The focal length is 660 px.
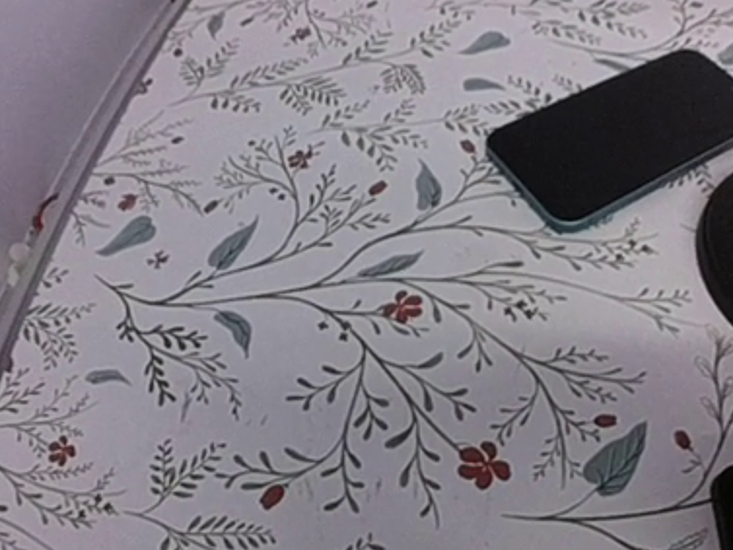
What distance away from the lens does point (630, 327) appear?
25.3cm

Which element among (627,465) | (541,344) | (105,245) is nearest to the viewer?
(627,465)

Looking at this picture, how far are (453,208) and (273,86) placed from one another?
0.474 ft

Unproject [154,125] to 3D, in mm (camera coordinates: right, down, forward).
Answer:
(-127, -88, 375)

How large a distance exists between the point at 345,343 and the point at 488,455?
76 mm

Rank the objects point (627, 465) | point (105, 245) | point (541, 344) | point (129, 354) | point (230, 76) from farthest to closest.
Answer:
point (230, 76) > point (105, 245) > point (129, 354) > point (541, 344) > point (627, 465)

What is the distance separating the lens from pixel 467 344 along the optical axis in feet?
0.858

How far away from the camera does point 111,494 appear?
250 millimetres

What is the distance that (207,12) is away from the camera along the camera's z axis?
44.1cm

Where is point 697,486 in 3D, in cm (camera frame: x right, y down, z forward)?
(11.9, 7.7, 21.2)

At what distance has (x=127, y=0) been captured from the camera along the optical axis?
49.1cm

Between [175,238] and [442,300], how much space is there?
5.42 inches

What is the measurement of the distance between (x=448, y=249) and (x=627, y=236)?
0.264 feet

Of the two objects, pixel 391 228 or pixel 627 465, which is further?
pixel 391 228

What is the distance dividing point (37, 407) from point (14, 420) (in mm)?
14

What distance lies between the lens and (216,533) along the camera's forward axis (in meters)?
0.234

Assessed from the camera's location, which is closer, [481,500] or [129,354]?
[481,500]

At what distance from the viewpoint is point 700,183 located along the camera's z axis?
288 millimetres

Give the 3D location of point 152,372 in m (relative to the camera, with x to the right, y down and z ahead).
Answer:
(-0.094, 0.042, 0.280)

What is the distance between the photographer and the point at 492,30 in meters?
0.377

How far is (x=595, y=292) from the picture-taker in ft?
0.869

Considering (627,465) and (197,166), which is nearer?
(627,465)

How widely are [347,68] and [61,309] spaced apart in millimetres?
205
